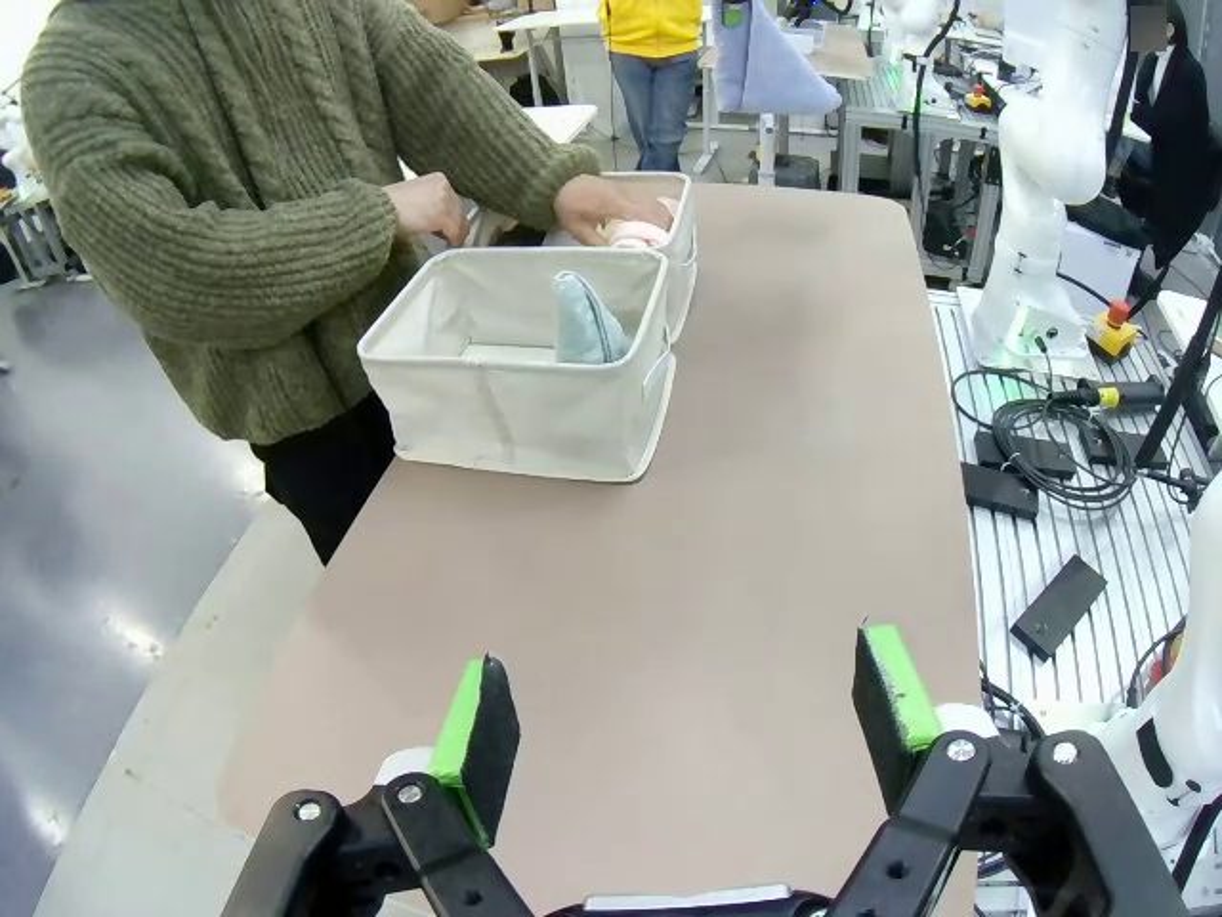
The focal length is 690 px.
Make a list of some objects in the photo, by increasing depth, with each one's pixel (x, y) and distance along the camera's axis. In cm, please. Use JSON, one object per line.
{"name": "light blue folded cloth", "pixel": [587, 331], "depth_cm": 58.9}
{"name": "white fabric storage bin", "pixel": [464, 371], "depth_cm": 61.7}
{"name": "light blue folded cloth", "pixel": [758, 69], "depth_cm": 79.9}
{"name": "white fabric storage bin", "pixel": [680, 249], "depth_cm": 80.0}

